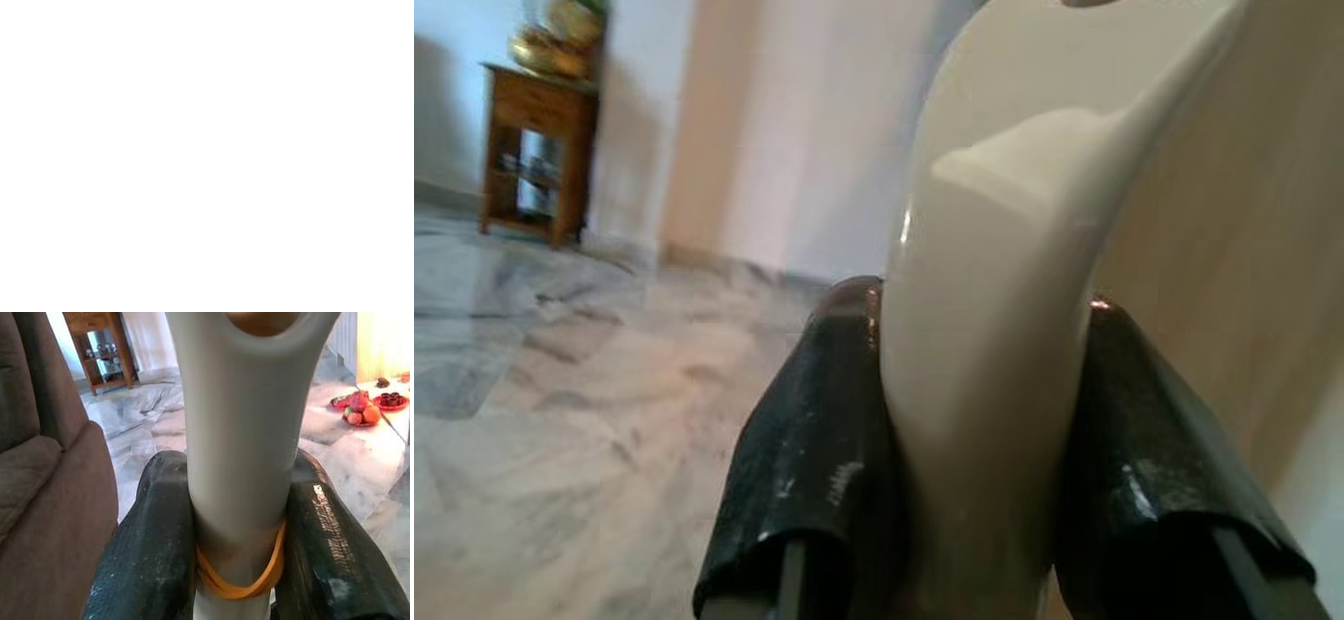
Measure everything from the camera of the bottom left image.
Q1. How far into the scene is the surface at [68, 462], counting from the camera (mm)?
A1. 898 mm.

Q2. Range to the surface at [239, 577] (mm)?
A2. 75 mm.

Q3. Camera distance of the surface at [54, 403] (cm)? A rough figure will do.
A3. 91 cm.

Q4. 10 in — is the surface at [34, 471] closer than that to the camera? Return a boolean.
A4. False

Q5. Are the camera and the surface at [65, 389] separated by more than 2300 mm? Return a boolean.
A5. False

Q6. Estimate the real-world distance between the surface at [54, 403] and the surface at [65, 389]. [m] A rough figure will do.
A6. 0.06 m.

